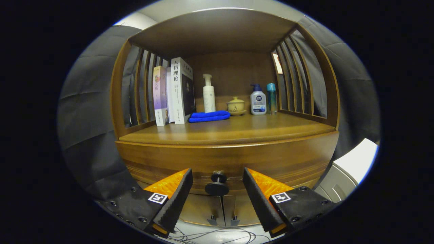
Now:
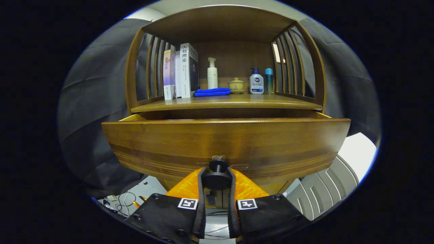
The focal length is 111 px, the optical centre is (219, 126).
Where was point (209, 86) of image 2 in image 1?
[206, 109]
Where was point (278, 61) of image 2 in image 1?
[280, 72]
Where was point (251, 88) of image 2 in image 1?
[253, 109]
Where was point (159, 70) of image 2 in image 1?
[150, 89]
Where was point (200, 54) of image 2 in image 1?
[194, 69]
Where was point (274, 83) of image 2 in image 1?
[277, 99]
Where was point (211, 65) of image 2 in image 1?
[207, 84]
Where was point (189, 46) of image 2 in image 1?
[181, 61]
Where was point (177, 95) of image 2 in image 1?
[170, 120]
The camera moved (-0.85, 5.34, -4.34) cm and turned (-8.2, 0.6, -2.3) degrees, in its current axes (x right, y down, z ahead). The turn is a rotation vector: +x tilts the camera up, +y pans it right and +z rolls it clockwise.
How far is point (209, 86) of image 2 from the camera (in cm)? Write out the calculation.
In image 1: (206, 109)
Lens distortion: too large to triangulate
Depth by eye: about 43.2 cm
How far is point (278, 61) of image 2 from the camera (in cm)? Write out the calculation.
In image 1: (280, 72)
Lens distortion: too large to triangulate
Depth by eye: about 40.5 cm
